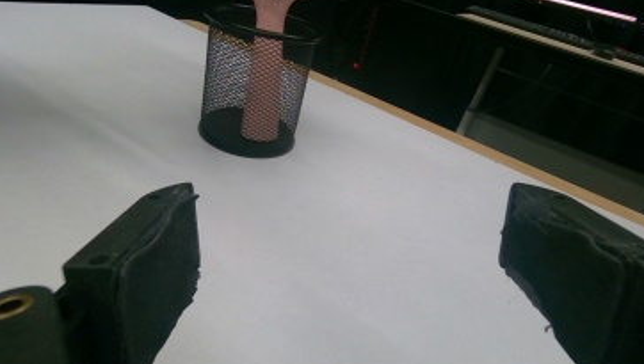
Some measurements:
Let me know the depth of the spot at pixel (330,281). Report lengths in metres. Reply in plain English. From the lens, the spot at pixel (330,281) is about 0.215 m away.
Camera-to-spot at pixel (406,306) range in metres? Reply in plain English. The photo places the spot at pixel (406,306) at a depth of 0.214 m.
So how far away from us is the spot at pixel (434,343) in this picture in metres? Reply in plain English. The distance between the lens and the spot at pixel (434,343) is 0.197 m.
